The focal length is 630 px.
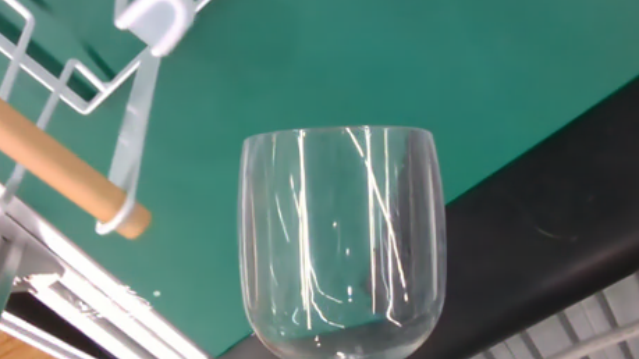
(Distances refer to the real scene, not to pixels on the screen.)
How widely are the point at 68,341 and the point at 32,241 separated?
0.456 ft

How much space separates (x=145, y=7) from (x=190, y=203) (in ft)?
0.829

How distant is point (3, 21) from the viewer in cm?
38.2

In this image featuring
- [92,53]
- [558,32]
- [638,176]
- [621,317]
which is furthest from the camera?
[621,317]

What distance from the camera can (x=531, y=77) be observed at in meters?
0.445

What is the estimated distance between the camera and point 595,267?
48.9 cm

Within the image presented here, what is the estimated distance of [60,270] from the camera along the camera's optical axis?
1.565ft

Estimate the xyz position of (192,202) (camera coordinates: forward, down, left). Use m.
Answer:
(0.466, 0.017, 0.093)

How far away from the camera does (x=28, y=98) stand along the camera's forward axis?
406mm

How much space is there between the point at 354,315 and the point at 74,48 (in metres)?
0.311

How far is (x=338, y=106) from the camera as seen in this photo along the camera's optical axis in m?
0.440

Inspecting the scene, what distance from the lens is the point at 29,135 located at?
0.227 metres

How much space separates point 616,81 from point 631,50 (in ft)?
0.077

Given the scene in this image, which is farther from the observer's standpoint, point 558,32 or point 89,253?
point 89,253

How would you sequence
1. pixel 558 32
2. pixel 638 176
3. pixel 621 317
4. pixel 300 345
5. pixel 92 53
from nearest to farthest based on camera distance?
pixel 300 345 → pixel 92 53 → pixel 558 32 → pixel 638 176 → pixel 621 317

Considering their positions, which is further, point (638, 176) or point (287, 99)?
point (638, 176)

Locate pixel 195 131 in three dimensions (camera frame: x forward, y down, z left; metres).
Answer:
(0.437, -0.032, 0.084)

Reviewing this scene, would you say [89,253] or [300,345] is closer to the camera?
[300,345]

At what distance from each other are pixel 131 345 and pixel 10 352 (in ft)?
4.418

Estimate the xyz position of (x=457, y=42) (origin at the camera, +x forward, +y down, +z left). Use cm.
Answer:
(42.5, -9.2, -9.3)

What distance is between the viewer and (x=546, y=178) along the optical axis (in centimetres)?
47.7

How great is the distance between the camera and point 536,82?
1.471 feet

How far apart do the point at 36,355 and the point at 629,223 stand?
1.624m
